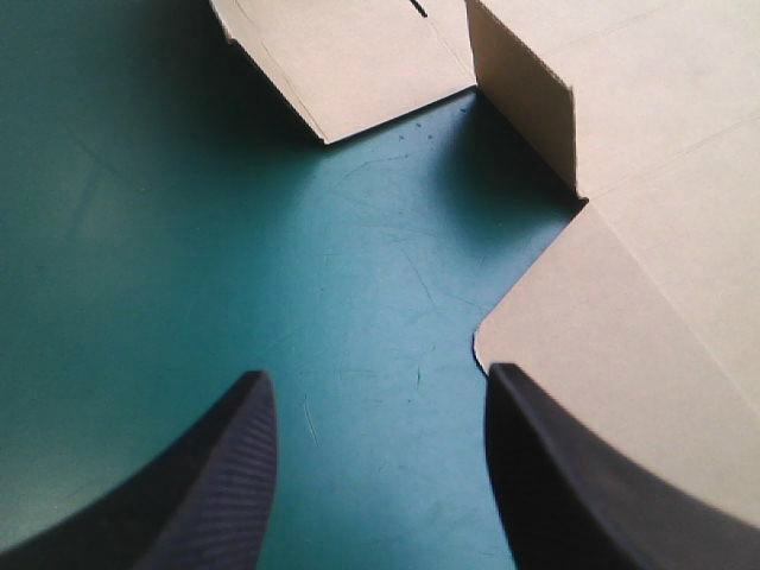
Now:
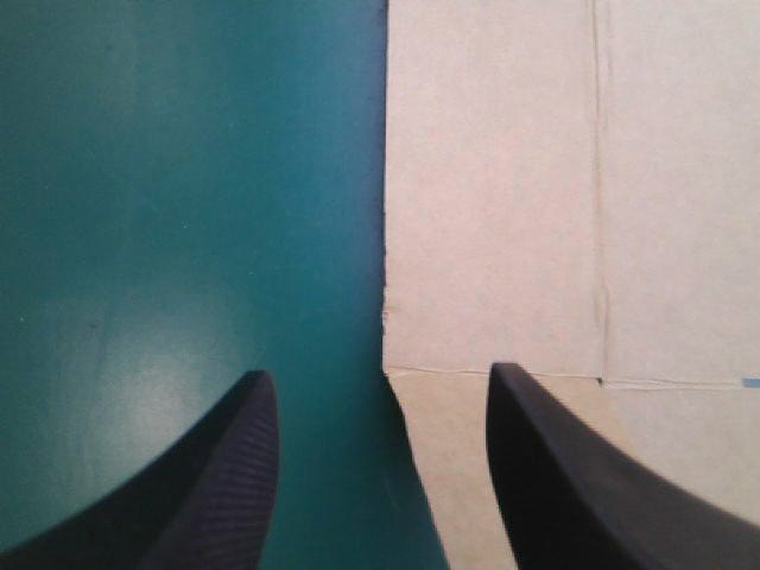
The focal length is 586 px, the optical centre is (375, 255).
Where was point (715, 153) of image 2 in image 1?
[584, 157]
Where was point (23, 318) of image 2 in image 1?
out of view
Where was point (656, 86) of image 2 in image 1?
hidden
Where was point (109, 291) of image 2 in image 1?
[58, 237]
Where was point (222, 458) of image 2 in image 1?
on the gripper
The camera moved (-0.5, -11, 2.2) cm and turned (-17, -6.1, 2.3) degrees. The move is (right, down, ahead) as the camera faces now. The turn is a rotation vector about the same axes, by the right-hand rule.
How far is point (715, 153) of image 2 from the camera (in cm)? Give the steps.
In image 1: (584, 157)
Lens distortion: small
Corrected for the turn = (584, 157) rotated by (17, 6.1, -2.3) degrees = (676, -59)
Parallax in y = -59 - 153 = -212 px
Pixels from centre = -59 - 255 = -314 px
Depth = (focal length * move down - pixels from centre * move ahead) / parallax = (586 * (-11) - (-314) * 2.2) / (-212) = (-6446 - (-690.8)) / (-212) = -5755.2 / (-212) = 27.1 cm
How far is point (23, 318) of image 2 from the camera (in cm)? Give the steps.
In image 1: out of view, so can't triangulate
Depth: about 27.7 cm
